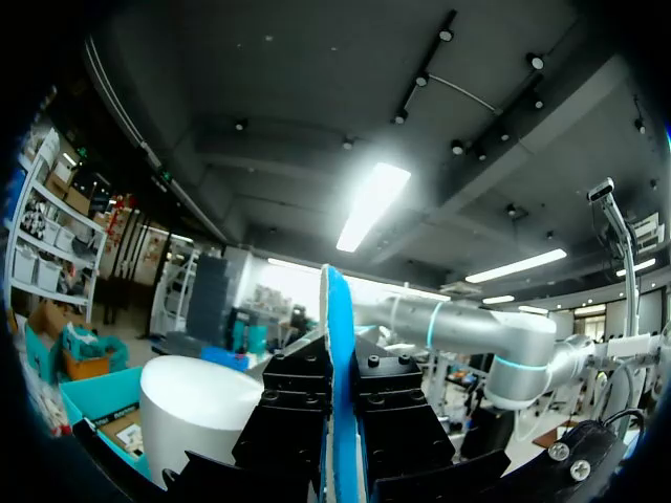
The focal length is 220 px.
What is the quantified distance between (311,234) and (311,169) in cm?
208.5

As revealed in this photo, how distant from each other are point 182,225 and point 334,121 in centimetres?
375.2

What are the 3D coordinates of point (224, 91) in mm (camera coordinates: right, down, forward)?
(-1217, -1725, 1574)

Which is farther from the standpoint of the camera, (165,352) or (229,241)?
(229,241)

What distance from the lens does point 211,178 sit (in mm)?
2890

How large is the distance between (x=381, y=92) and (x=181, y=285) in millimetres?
4275

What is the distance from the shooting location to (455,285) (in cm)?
453.9

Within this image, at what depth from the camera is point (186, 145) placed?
2.06 meters

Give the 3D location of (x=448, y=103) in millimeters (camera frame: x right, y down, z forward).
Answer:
(896, -1306, 1378)

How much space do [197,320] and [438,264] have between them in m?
4.31

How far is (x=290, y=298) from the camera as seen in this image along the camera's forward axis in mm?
4567

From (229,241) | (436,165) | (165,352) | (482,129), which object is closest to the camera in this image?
(165,352)

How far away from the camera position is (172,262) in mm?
3393

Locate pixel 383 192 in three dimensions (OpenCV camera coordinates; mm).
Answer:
(393, -625, 2037)

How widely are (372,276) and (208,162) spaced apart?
3793 mm

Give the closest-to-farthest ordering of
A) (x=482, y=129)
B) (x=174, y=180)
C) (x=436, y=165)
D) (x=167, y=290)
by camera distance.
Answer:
1. (x=482, y=129)
2. (x=436, y=165)
3. (x=174, y=180)
4. (x=167, y=290)

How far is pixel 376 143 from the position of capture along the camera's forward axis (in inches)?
81.83

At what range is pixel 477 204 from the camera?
2467 millimetres

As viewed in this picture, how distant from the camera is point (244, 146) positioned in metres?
2.33

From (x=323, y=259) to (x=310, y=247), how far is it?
1.199 feet

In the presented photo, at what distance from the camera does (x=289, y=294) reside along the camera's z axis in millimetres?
4596

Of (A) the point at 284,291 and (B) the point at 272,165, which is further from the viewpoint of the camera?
(A) the point at 284,291

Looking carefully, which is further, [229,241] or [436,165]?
[229,241]
